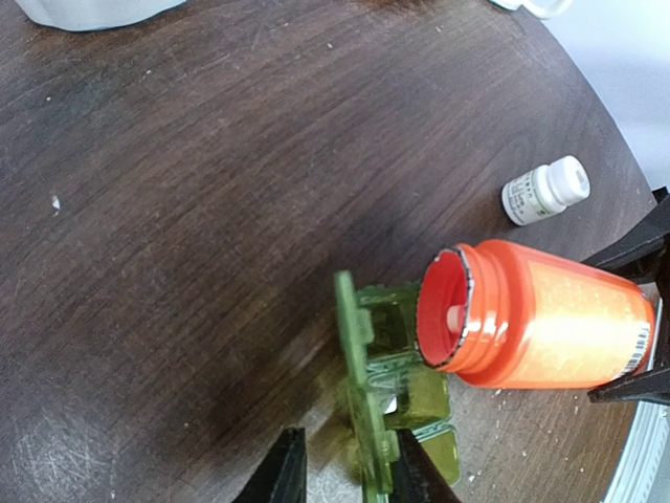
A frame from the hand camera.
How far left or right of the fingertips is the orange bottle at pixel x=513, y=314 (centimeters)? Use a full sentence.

With respect to the gripper tips, the lateral displacement of the orange bottle at pixel x=513, y=314 is 4.9 centimeters to the right.

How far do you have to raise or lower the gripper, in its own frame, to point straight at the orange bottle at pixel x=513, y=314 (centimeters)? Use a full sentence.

In the gripper frame, the vertical correction needed to align with the orange bottle at pixel x=513, y=314 is 3.2 centimeters up.

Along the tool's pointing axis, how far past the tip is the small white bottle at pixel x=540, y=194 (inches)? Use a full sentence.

The forward distance from the fingertips along the gripper's axis to the small white bottle at pixel x=540, y=194 is 4.4 inches.

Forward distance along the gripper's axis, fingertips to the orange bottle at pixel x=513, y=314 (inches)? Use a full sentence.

The approach depth from the fingertips to the orange bottle at pixel x=513, y=314 is about 0.8 inches.

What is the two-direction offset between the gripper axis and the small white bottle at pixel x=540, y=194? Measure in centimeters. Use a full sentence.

Aligning the claw with the small white bottle at pixel x=540, y=194 in the gripper's own frame takes 10.7 centimeters to the right and 5.0 centimeters up.

